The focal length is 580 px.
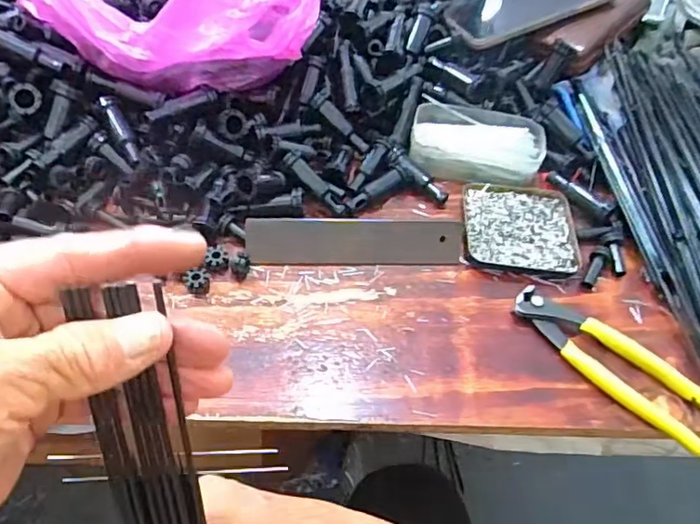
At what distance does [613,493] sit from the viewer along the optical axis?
999 millimetres

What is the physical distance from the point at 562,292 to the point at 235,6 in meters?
0.35

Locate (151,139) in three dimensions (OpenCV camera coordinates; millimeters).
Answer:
(-166, -99, 491)

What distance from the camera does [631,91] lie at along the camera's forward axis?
0.58 metres

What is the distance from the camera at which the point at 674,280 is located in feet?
1.56

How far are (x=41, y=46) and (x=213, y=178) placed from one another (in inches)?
6.93

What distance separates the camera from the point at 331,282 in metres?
0.47

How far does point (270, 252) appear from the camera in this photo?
0.47 m

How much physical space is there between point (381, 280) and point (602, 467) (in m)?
0.77

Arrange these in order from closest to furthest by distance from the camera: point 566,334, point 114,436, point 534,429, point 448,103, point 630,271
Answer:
point 114,436 < point 534,429 < point 566,334 < point 630,271 < point 448,103

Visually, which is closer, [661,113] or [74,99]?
[74,99]

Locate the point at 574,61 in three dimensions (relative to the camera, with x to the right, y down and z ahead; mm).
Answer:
(212, -185, 579)

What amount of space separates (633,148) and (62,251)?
51.2 cm

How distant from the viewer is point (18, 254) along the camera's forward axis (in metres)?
0.19

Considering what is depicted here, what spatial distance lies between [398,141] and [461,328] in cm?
19.6

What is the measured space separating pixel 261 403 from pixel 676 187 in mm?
403

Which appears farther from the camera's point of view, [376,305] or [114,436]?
[376,305]

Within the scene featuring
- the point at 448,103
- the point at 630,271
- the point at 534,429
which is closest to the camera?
the point at 534,429

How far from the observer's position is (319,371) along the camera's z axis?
1.364 feet

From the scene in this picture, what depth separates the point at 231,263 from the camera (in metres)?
0.46

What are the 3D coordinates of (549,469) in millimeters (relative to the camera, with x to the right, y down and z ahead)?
(378, 396, 1063)

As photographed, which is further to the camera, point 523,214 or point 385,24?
point 385,24

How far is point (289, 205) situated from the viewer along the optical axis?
1.610 feet
